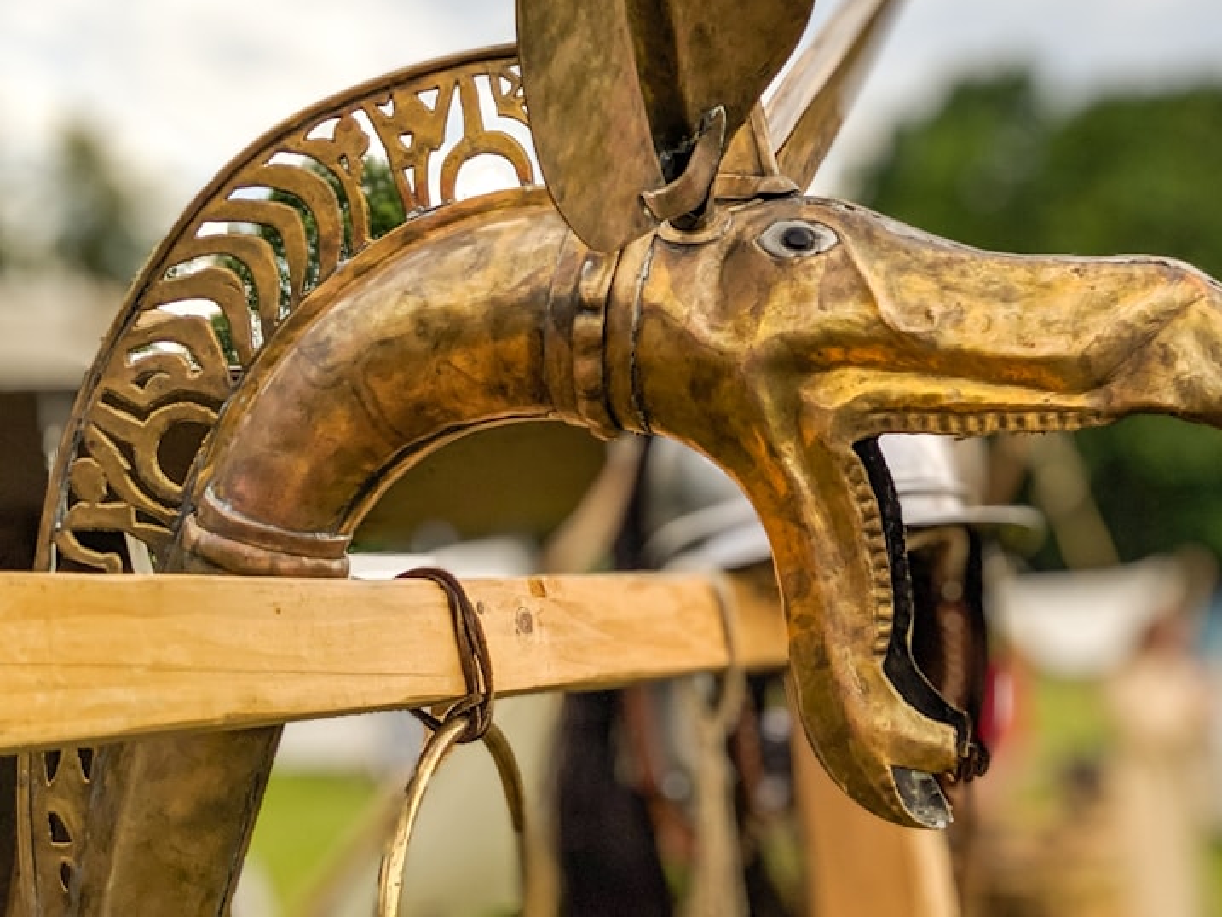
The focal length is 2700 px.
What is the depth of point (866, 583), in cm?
89.6
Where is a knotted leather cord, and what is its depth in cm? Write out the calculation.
Position in the image: (466, 653)
Endpoints: (440, 566), (476, 738)
Apparent size = sqrt((476 - 440)**2 + (738 - 566)**2) = 176 px
True size ~ 6.0 cm
Depth = focal length * true size / apparent size = 2700 * 6.0 / 176 = 92.0 cm
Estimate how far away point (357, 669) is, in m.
0.874
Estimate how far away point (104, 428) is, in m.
0.950
